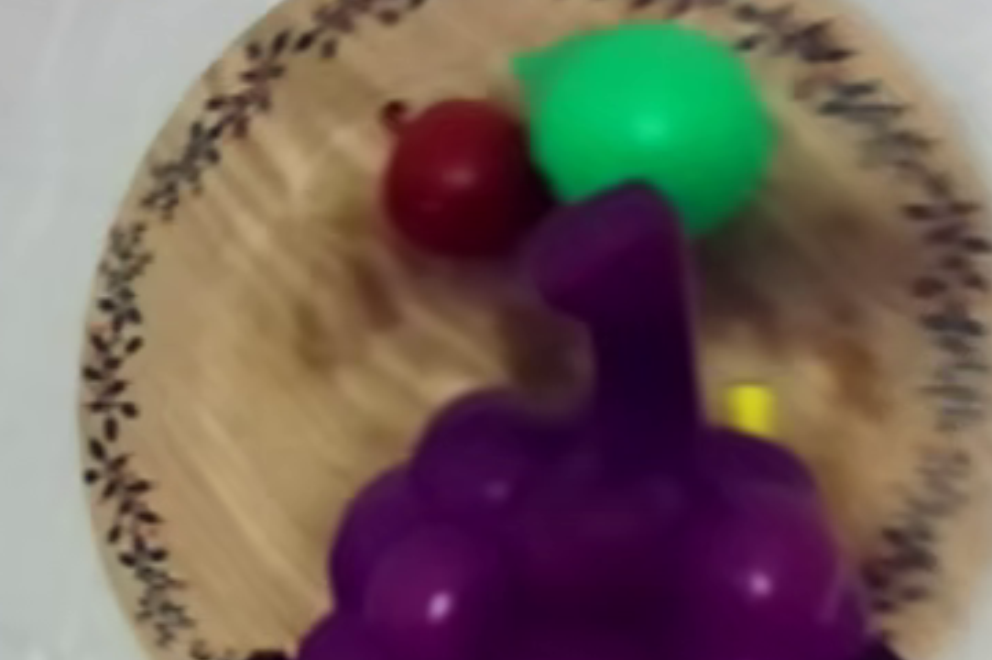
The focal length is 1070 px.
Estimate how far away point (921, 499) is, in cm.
29.7
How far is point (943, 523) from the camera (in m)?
0.30
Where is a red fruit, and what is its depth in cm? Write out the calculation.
Pixel: (463, 182)
Opposite edges: (431, 106), (488, 258)
Apparent size = √((488 - 431)² + (258 - 106)²) = 162 px
True size ≈ 4.7 cm
Distance = focal length · true size / apparent size = 1070 · 4.7 / 162 = 31.0 cm
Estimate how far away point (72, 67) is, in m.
0.36
